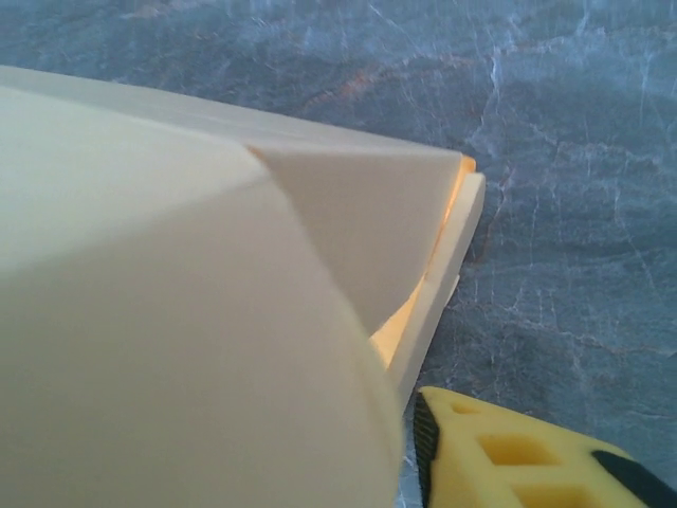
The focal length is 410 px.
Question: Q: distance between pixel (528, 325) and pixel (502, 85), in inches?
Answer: 3.9 inches

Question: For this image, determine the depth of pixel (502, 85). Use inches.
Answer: 6.7 inches

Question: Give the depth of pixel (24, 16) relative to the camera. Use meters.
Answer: 0.311 meters

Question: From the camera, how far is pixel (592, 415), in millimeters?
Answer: 134 millimeters

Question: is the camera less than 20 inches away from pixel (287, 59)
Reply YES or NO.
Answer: YES

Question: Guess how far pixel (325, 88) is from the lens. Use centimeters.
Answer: 20.1 centimeters

